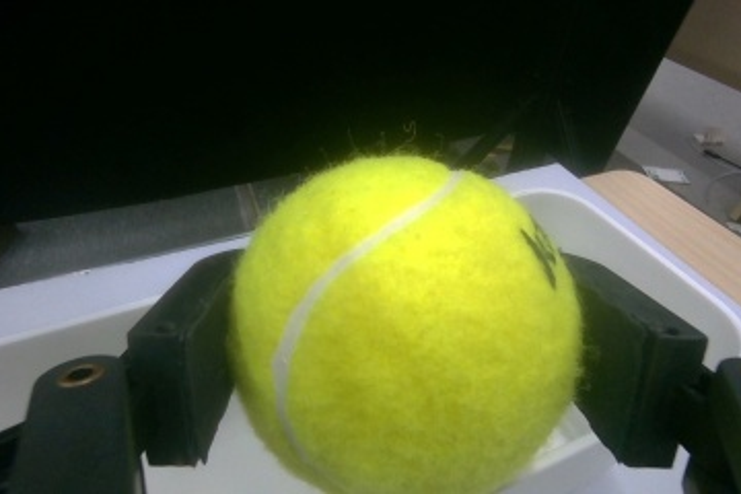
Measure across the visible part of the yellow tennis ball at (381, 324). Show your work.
Real span ~ 6.1 cm
Edge pixels: (235, 324), (581, 324)
Span in pixels = 581 - 235 = 346 px
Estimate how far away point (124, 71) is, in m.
0.930
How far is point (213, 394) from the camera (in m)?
0.076
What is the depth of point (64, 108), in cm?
96.4
